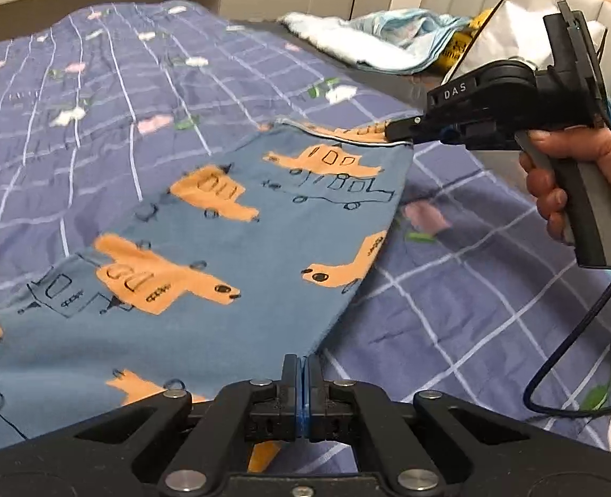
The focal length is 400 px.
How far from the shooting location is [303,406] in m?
0.105

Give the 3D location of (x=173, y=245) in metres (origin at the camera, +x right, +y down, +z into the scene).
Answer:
(-0.083, -0.003, 0.242)

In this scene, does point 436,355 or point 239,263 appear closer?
point 436,355

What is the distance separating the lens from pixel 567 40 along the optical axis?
0.192 m

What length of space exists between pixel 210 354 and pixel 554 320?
23.3 cm

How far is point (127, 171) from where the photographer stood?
30.5 centimetres

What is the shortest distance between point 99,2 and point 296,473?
187.7cm

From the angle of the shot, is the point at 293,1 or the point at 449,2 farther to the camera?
the point at 293,1

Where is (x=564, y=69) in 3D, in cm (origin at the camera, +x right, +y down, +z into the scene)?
(16.5, -11.8, 19.6)

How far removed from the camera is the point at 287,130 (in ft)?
1.213

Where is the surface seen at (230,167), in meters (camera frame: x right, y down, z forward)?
(-0.060, -0.065, 0.312)

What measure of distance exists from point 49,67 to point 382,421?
80.6cm

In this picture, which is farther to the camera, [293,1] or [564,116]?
[293,1]

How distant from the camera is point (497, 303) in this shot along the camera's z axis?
24.8 centimetres

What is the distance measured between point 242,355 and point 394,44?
45.04 inches

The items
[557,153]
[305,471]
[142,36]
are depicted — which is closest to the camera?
[305,471]

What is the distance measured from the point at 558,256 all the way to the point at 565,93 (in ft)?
0.497

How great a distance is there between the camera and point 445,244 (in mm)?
296

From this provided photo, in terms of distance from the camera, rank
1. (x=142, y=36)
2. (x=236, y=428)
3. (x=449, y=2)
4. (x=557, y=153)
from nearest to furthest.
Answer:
1. (x=236, y=428)
2. (x=557, y=153)
3. (x=142, y=36)
4. (x=449, y=2)

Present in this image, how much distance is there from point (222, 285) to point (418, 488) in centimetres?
18.1

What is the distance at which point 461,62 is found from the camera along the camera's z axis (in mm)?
741

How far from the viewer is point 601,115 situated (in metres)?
0.188

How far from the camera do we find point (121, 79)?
474 millimetres
